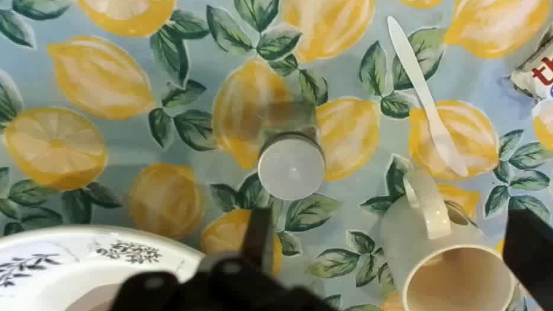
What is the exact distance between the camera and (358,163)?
1.284 ft

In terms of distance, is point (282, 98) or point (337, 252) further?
point (337, 252)

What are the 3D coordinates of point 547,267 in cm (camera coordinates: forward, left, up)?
(12.5, -8.2, -3.4)

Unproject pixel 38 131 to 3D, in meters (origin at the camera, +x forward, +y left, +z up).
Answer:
(0.389, 0.201, 0.020)

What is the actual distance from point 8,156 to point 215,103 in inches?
7.40

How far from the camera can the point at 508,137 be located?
1.235 ft

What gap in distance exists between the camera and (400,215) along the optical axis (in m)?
0.379

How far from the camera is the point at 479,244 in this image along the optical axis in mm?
302

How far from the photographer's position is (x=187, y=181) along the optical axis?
1.318 ft

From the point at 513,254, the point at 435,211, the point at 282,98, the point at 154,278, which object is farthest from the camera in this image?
the point at 282,98

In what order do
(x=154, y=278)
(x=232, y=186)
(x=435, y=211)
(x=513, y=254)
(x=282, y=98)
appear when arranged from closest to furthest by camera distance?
(x=154, y=278) → (x=513, y=254) → (x=435, y=211) → (x=282, y=98) → (x=232, y=186)

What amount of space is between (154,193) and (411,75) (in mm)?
251

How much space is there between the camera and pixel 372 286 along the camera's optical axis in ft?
1.439

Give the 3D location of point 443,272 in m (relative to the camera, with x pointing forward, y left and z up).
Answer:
(0.373, -0.148, -0.104)

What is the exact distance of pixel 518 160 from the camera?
1.258ft

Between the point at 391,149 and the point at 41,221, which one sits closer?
the point at 391,149

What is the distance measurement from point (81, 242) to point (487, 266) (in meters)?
0.341

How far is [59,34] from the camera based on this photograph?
36.0 centimetres

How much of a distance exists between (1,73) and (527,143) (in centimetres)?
45.0

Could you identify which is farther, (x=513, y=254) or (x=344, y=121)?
(x=344, y=121)

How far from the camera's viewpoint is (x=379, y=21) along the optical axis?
348 millimetres

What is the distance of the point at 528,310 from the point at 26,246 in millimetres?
490

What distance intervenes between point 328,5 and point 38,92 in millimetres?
248
